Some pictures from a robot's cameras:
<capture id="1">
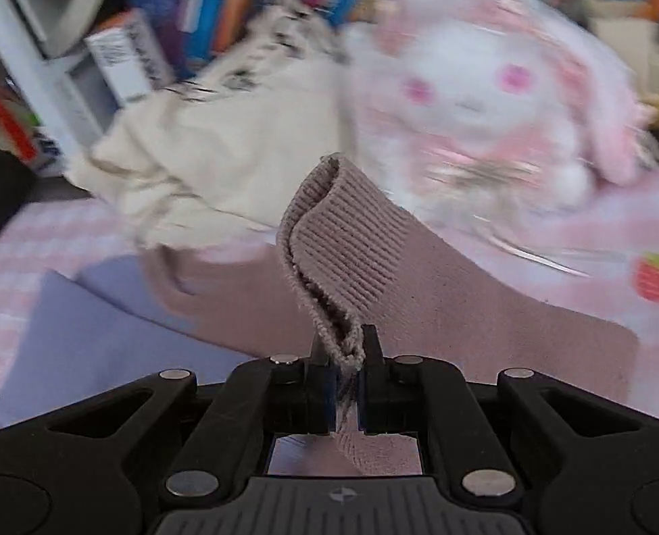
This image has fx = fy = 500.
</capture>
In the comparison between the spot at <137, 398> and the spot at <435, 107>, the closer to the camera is the spot at <137, 398>.
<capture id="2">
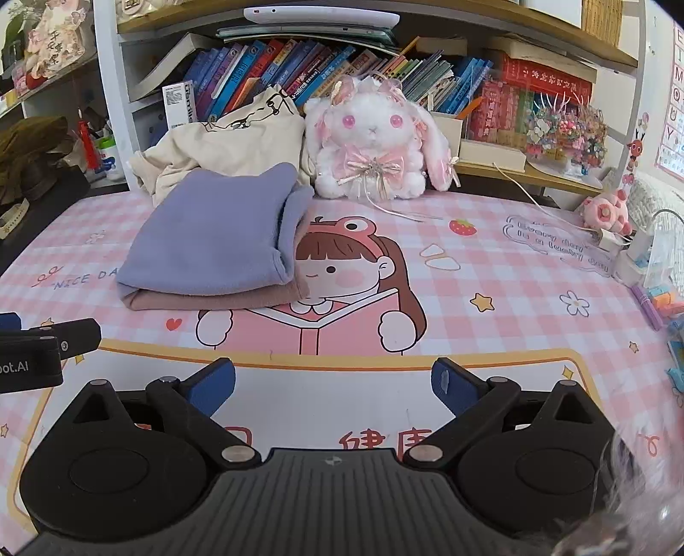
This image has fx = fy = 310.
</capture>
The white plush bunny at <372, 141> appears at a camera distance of 37.7 centimeters.
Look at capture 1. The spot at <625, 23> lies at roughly 29.5 centimeters from the camera.
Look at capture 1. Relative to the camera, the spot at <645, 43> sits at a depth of 30.0 centimeters.
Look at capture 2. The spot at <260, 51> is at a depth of 42.3 centimeters.
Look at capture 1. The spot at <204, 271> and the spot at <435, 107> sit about 22.7 centimeters from each other.
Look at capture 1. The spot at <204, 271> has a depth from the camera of 40.9 centimeters.
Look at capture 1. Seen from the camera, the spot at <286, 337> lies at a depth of 33.8 centimeters.
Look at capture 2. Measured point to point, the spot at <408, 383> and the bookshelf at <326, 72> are 47.5 centimeters apart.
